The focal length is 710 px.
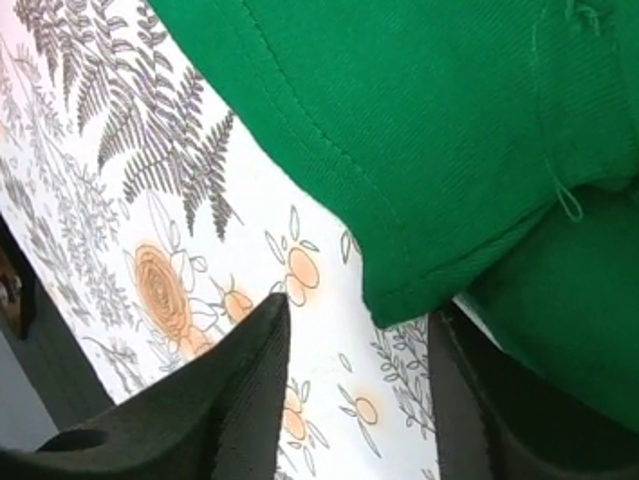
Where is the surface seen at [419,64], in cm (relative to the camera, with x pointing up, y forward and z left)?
(2.9, 11.5, -1.7)

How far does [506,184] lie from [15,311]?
397mm

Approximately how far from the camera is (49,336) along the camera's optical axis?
423 mm

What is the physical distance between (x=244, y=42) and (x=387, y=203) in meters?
0.05

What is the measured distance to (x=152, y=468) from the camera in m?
0.06

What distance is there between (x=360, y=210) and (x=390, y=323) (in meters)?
0.03

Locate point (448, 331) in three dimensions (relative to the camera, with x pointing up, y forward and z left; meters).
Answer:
(-0.015, 0.119, -0.022)

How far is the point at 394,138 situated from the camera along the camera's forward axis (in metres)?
0.12

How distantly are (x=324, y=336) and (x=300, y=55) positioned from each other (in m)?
0.09

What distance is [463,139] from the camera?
4.44 inches

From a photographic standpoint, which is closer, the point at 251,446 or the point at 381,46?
the point at 251,446

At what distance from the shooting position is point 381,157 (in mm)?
126

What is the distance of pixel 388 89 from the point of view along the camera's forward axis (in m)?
0.12

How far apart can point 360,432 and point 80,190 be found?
0.570 ft

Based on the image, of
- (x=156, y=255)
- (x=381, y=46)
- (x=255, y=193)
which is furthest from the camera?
(x=156, y=255)

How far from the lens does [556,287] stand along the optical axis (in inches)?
4.48

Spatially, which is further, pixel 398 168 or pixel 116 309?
pixel 116 309

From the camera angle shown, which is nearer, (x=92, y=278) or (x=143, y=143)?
(x=143, y=143)

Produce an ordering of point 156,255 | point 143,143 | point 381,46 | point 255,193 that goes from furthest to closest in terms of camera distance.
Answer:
point 156,255, point 143,143, point 255,193, point 381,46

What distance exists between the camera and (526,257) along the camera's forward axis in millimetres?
116

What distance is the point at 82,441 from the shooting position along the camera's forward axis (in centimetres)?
7.6

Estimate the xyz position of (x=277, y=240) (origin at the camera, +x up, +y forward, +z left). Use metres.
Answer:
(0.000, 0.204, 0.012)
